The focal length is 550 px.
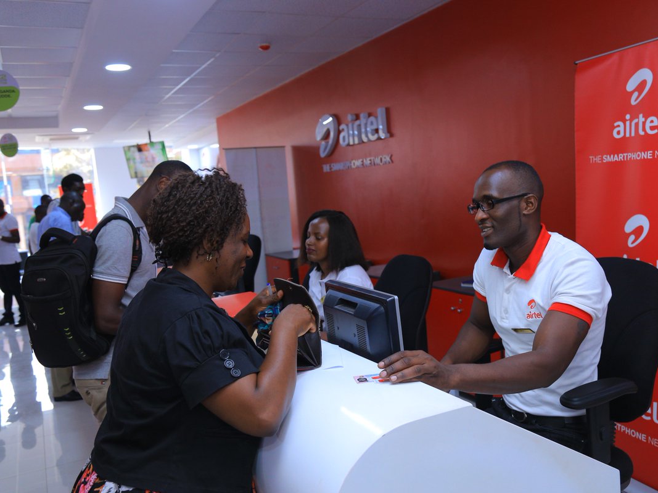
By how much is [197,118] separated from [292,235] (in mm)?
3730

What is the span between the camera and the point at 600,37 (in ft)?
10.5

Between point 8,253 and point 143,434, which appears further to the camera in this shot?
point 8,253

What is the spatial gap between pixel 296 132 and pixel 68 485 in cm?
489

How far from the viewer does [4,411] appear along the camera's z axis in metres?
4.66

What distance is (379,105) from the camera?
5.39 m

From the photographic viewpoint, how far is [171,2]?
3895 mm

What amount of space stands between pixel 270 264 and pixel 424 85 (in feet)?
10.6

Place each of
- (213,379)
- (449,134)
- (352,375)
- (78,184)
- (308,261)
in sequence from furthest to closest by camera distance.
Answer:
1. (78,184)
2. (449,134)
3. (308,261)
4. (352,375)
5. (213,379)

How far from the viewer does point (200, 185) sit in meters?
1.37

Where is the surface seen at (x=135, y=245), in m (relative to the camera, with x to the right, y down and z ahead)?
(-0.77, 0.00, 2.22)

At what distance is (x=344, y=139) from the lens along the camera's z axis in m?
6.04

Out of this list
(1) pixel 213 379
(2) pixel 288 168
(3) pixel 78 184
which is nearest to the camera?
(1) pixel 213 379

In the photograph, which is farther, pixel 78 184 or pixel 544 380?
pixel 78 184

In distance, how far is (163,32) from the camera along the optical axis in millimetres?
4547

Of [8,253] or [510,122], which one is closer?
[510,122]

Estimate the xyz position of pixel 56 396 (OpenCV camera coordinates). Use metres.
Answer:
(-2.34, 1.29, 4.81)

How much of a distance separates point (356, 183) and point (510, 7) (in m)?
2.59

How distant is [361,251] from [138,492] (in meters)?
2.13

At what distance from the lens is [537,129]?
3.69 metres

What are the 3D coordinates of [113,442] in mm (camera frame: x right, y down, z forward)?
(-517, 469, 1340)

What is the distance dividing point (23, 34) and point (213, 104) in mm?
4100

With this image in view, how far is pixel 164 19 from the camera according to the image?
425cm
